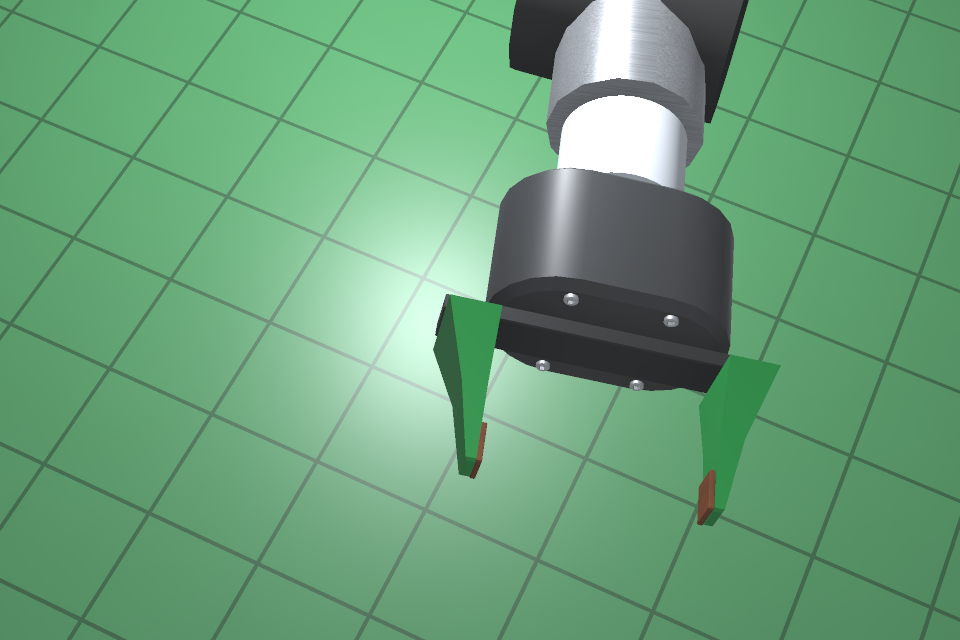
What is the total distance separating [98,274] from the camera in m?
0.680

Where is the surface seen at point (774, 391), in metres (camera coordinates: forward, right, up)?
(0.661, 0.128, -0.031)

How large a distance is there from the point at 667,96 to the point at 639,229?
67 millimetres

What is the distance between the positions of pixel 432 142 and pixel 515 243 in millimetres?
221

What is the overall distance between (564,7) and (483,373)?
0.548ft

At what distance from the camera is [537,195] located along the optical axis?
1.707 ft

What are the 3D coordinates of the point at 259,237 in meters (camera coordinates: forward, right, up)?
(0.693, -0.100, 0.037)

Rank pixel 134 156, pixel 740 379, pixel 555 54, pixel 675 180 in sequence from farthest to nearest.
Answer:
pixel 134 156
pixel 555 54
pixel 675 180
pixel 740 379

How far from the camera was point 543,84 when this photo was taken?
0.744 m

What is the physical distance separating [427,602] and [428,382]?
9.9 centimetres

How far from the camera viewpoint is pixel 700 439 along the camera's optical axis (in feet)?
2.125

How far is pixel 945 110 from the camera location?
0.744 metres

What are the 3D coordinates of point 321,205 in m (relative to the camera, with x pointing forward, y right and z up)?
(0.703, -0.073, 0.053)

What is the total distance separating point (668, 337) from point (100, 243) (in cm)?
29.7

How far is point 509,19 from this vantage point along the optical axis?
765 millimetres

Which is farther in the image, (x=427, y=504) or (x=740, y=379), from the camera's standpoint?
(x=427, y=504)

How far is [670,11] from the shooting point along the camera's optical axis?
57.3cm

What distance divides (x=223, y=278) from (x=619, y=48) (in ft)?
0.728

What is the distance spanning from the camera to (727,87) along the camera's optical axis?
29.40 inches

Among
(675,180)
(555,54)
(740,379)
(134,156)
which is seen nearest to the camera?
(740,379)

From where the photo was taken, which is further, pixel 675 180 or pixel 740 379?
pixel 675 180

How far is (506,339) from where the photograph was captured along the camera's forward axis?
1.684 ft

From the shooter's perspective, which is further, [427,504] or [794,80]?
[794,80]
